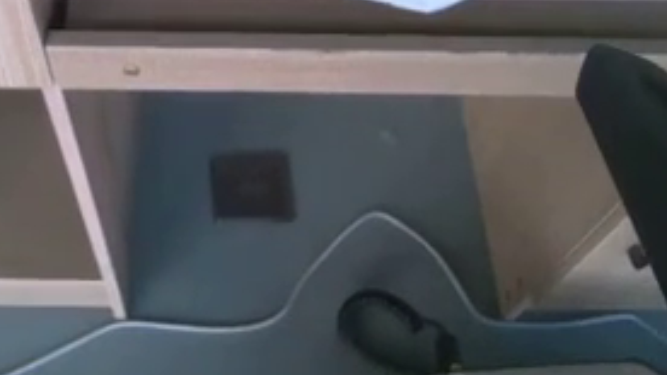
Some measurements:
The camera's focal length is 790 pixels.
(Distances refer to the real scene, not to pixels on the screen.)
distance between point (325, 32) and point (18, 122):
62.9 centimetres.
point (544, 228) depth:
96.3 centimetres.
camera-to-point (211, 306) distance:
105.0 centimetres.
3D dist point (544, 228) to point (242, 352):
39.4 centimetres.
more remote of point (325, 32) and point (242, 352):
Point (242, 352).
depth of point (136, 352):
100.9 centimetres.
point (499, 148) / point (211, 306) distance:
43.1 centimetres.
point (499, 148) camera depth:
109.8 centimetres.
